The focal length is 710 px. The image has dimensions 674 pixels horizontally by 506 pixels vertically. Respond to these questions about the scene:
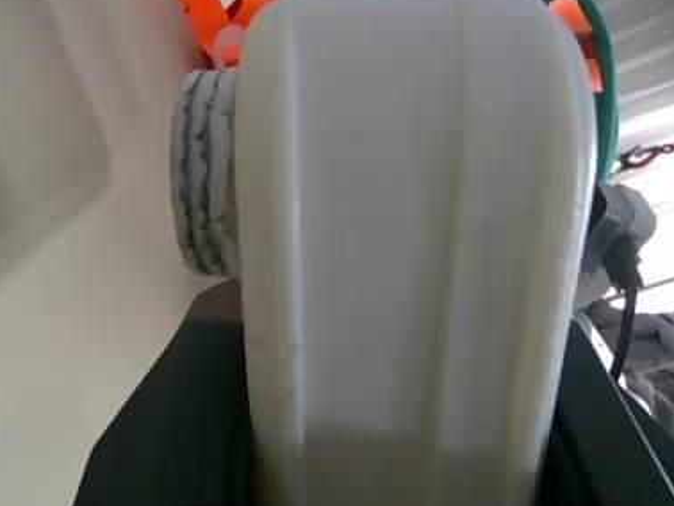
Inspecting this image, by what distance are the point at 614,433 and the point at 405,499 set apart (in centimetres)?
1.8

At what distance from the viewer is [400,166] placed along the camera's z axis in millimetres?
58

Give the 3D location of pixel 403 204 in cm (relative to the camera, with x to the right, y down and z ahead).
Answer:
(0.5, -0.4, 5.8)

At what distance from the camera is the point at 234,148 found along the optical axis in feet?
0.215

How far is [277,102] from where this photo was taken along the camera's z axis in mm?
58

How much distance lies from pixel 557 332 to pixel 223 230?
31 millimetres

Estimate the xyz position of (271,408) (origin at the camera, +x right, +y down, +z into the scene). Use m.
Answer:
(-0.005, 0.013, 0.059)

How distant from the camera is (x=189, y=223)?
2.65 inches

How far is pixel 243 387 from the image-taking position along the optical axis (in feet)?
0.206

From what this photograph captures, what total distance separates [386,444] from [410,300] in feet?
0.040

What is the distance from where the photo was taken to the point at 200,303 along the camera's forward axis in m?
0.075

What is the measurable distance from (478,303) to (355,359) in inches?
0.43

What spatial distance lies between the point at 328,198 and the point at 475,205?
1.2 cm

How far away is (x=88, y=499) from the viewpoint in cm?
5.4

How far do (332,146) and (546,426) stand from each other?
30 millimetres

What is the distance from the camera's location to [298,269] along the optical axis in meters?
0.057

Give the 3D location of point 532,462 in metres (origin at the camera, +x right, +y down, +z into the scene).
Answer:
(0.016, 0.018, 0.060)

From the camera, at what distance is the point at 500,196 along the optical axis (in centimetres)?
5.8
